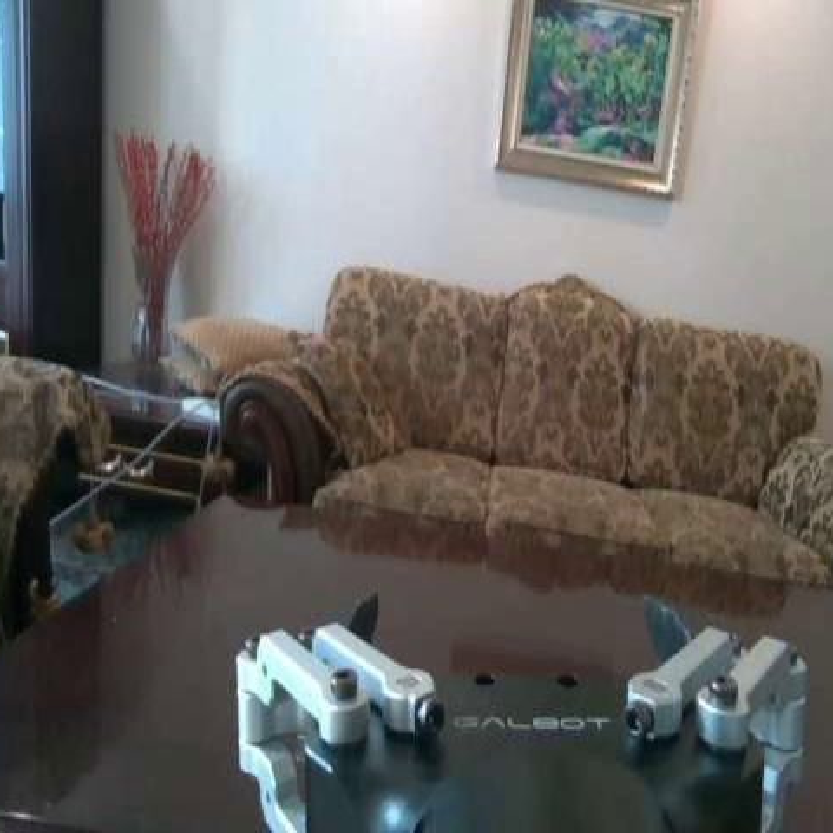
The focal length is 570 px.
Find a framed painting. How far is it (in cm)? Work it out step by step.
Location: (599, 68)
Edge pixels: (508, 78), (684, 99)
Span in pixels = √((684 - 508)² + (99 - 78)²) = 177 px
Physical span ≈ 78.1 cm
Distance from the camera = focal length · physical span / span in pixels = 570 · 78.1 / 177 = 251.5 cm
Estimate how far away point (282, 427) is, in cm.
178.4
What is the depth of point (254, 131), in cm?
259.6
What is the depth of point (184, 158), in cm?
257.7
